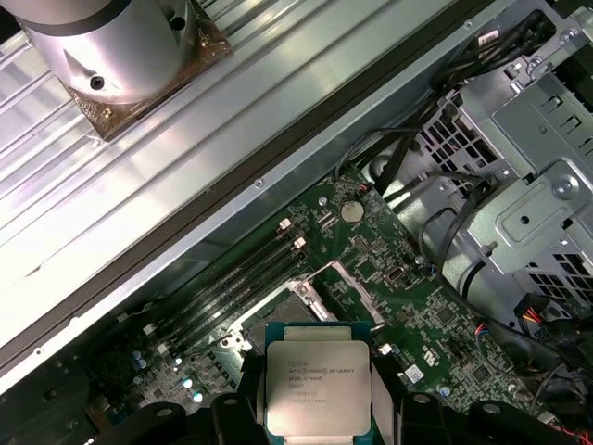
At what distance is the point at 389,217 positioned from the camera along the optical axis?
1.087ft

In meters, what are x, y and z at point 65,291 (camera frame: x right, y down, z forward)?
(-0.229, 0.064, 0.360)

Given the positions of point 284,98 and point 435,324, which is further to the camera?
point 284,98

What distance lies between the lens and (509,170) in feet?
0.839

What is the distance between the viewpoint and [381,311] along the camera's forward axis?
323 millimetres

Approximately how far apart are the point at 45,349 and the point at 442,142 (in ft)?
1.012

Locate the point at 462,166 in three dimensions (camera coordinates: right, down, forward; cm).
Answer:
(13.9, -5.1, 30.4)

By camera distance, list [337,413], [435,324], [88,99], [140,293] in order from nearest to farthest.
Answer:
[337,413] < [140,293] < [435,324] < [88,99]

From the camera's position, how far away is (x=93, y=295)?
18.0 cm

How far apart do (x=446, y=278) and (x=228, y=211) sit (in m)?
0.219

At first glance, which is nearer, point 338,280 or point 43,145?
point 338,280

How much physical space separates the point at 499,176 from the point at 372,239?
0.113m

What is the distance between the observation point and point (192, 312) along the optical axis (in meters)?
0.326

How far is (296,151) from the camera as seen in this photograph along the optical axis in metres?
0.186

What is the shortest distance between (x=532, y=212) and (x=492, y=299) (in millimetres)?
118

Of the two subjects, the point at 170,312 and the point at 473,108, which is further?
the point at 170,312

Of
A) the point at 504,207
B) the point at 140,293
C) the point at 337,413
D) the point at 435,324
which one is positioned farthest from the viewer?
the point at 435,324

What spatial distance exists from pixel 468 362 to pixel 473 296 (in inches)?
2.33

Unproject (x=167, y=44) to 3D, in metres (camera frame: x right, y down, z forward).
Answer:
(-0.116, -0.164, 0.327)

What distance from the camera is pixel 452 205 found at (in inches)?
13.56

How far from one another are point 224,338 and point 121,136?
8.91 inches

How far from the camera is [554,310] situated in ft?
1.006

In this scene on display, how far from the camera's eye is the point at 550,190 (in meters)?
0.248
